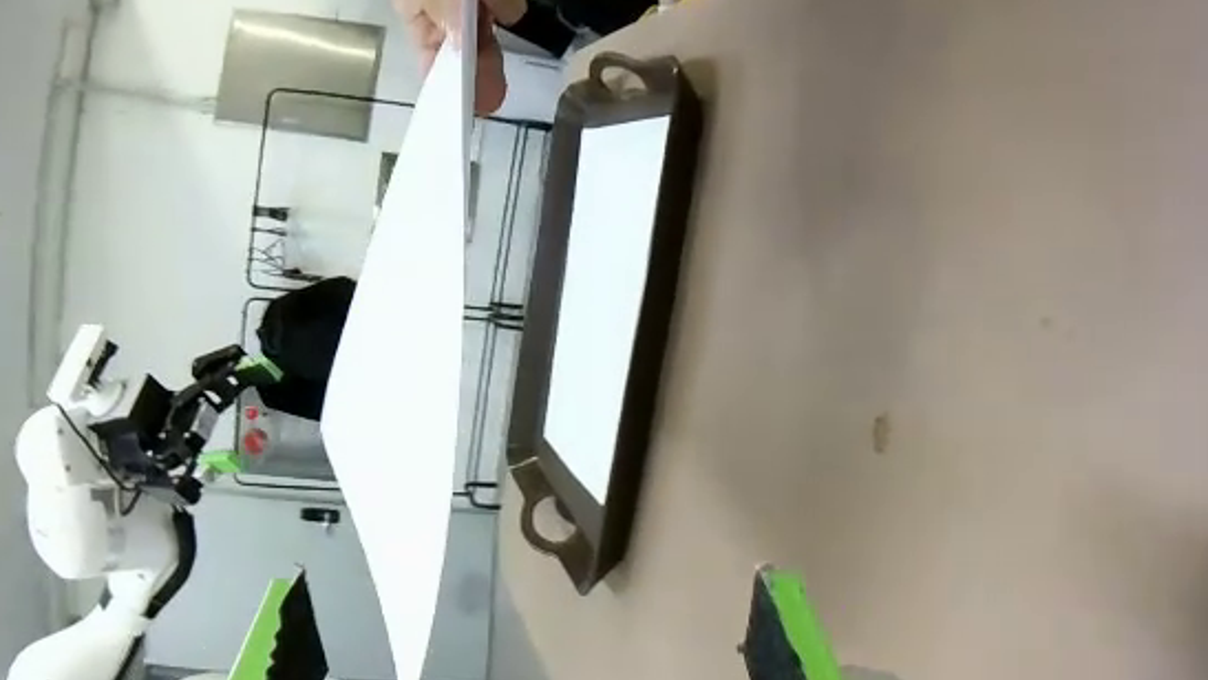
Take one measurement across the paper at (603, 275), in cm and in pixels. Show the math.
True span: about 29.8 cm
Opposite edges: (575, 476), (626, 124)
Span in pixels = sqrt((626 - 575)^2 + (476 - 124)^2) = 356 px
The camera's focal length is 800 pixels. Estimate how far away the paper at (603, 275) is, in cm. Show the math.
Distance = focal length * true span / span in pixels = 800 * 29.8 / 356 = 67.0 cm
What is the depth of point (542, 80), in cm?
426.9
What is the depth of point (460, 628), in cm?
486.8
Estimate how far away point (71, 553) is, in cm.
67.2
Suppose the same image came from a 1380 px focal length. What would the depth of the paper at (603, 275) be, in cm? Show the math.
Distance = focal length * true span / span in pixels = 1380 * 29.8 / 356 = 115.5 cm
